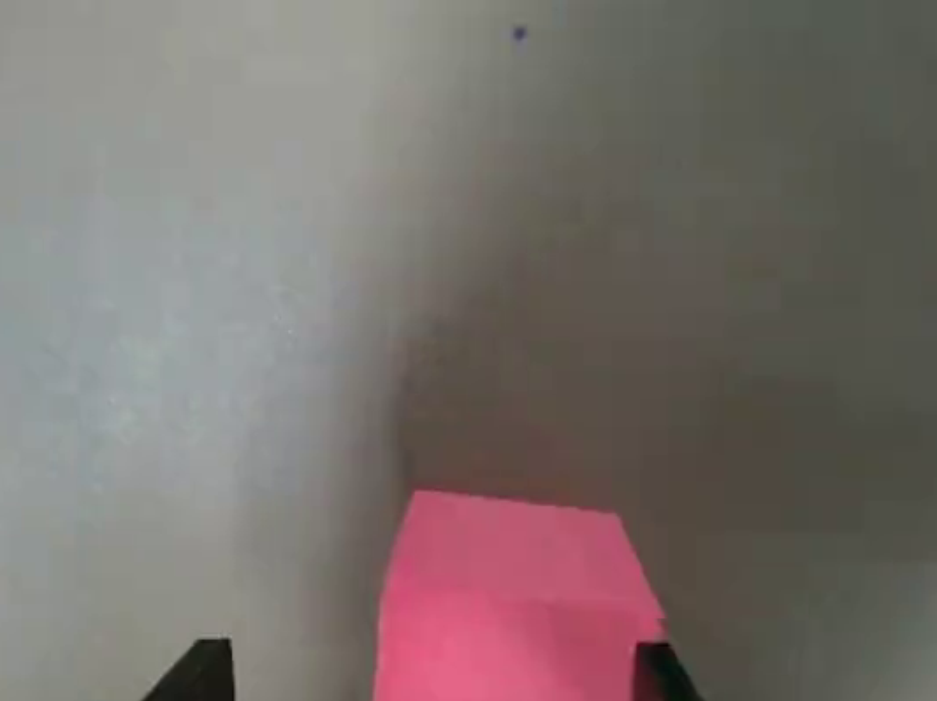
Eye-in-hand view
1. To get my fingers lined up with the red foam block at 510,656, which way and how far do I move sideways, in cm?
From here, 1.6cm right.
